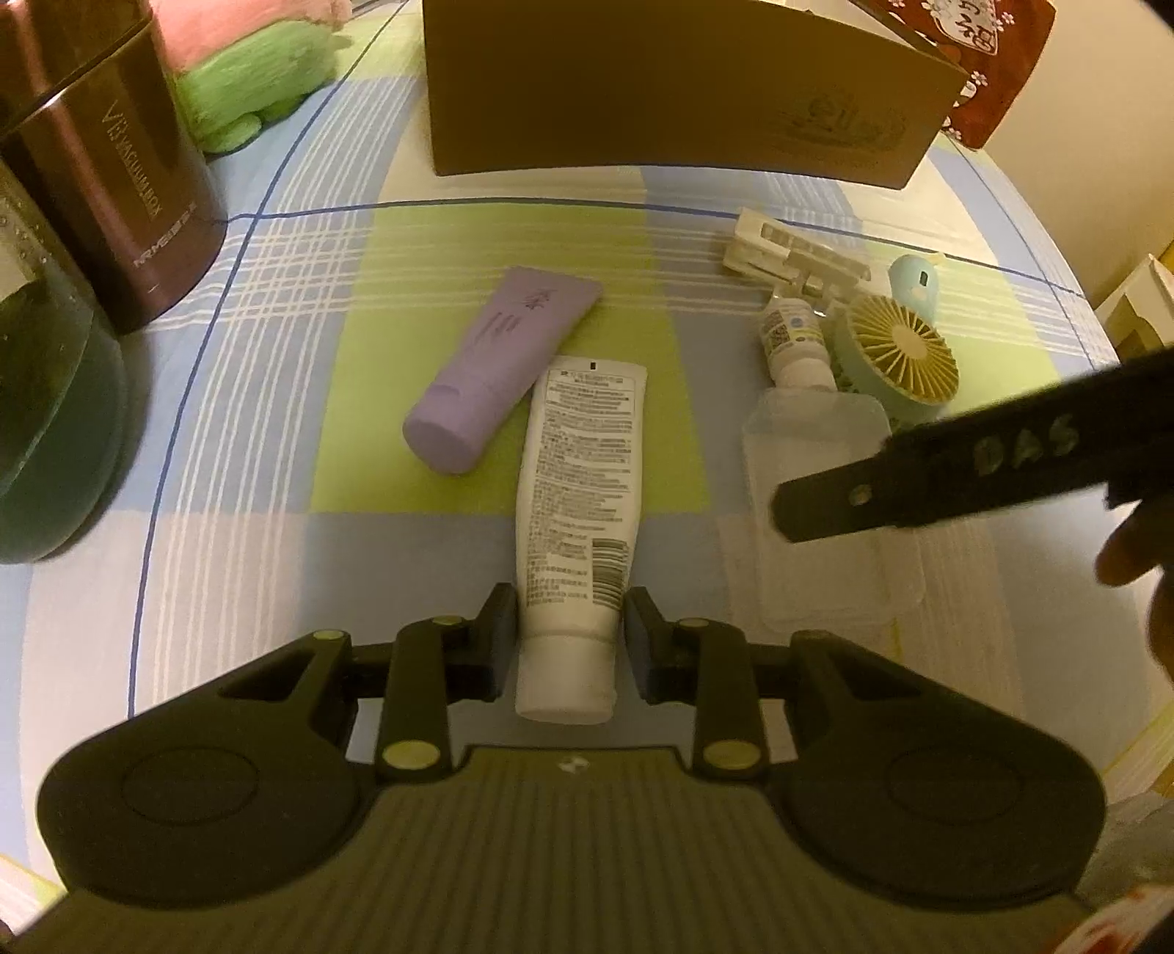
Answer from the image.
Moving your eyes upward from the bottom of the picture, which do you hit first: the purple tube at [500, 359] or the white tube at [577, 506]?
the white tube
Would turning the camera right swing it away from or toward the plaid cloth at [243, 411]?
away from
